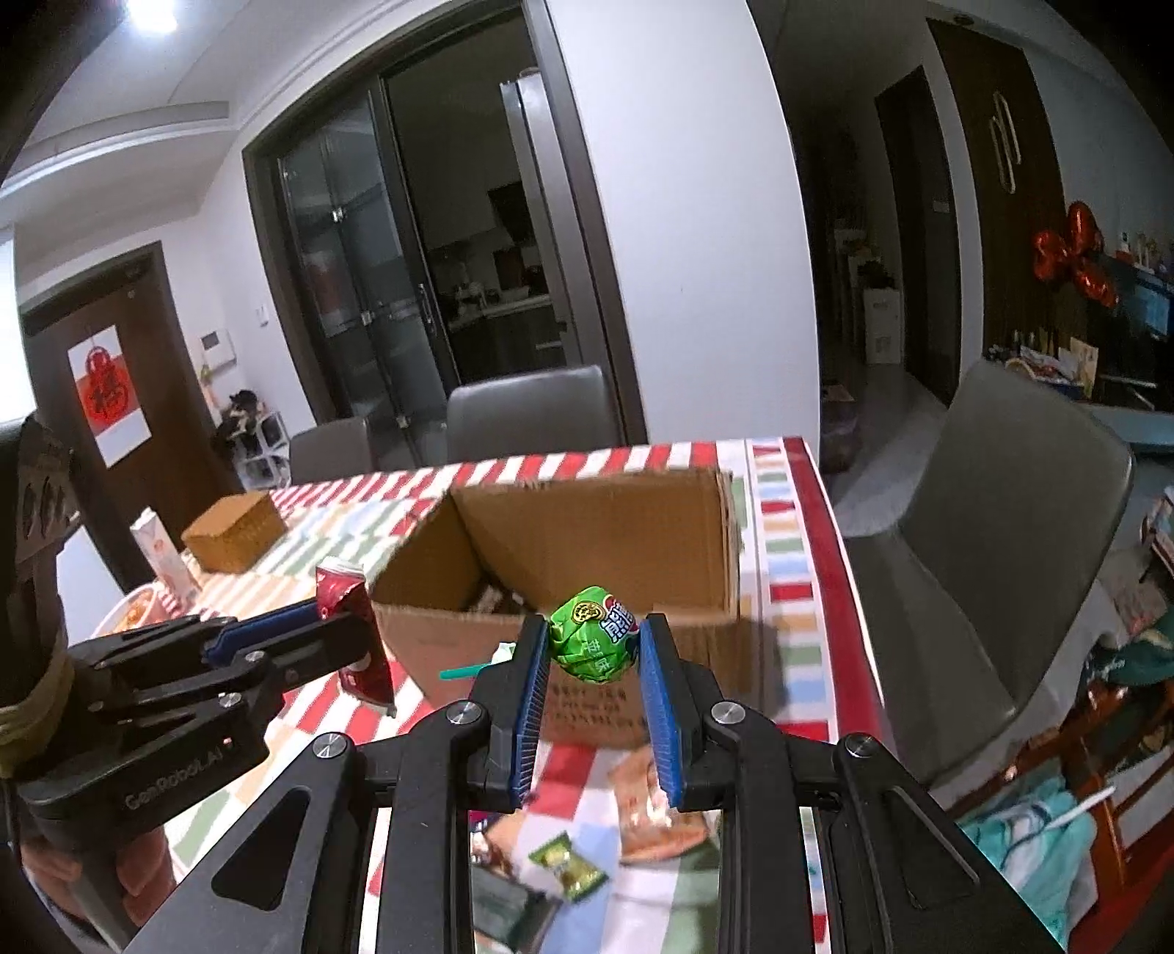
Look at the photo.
Between the brown woven box at pixel <238, 528> and the small green packet at pixel <556, 856>, the one lying at greater depth is the brown woven box.
The real-world width of the green lollipop at pixel <593, 630> is close to 25 millimetres.
From the lens, the green lollipop at pixel <593, 630> is about 115 millimetres away.
In the real scene, the green lollipop at pixel <593, 630> and the brown woven box at pixel <238, 528> are separated by 852 millimetres, point to point.
